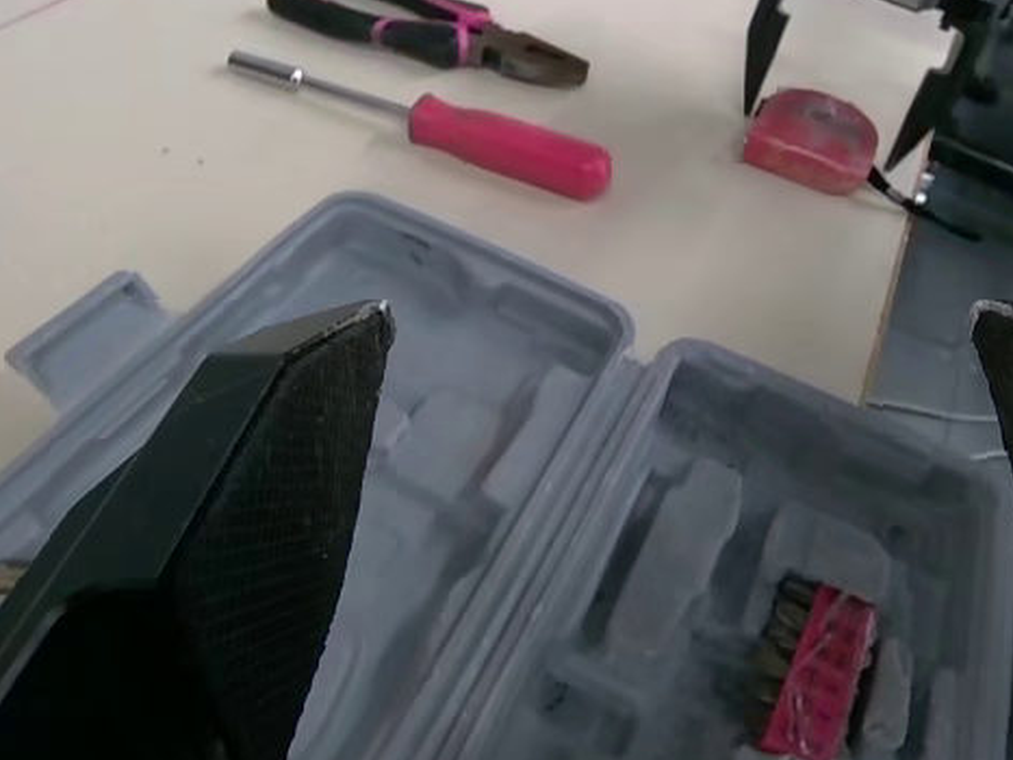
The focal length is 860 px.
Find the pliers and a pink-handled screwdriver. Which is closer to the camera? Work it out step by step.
Pliers: at (458, 31), depth ≈ 40.7 cm
Pink-handled screwdriver: at (554, 161), depth ≈ 35.3 cm
Comparison: 35.3 < 40.7
Closer: pink-handled screwdriver
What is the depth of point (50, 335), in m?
0.225
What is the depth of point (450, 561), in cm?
22.8
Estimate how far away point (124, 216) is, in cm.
30.2
